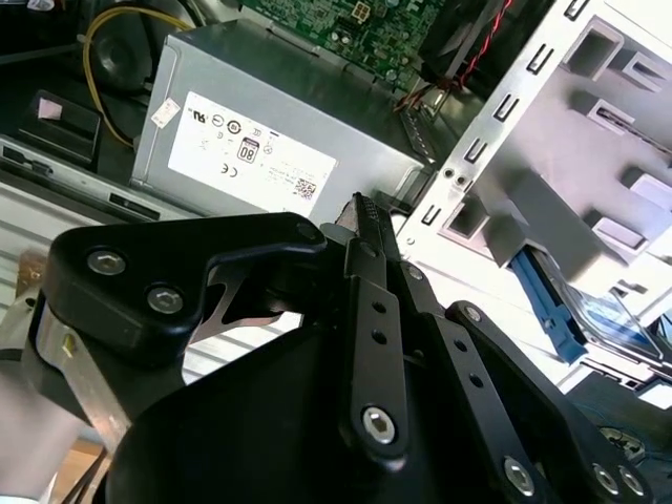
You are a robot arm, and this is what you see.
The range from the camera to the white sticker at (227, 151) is twenty-one centimetres.
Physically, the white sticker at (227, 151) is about eight centimetres in length.
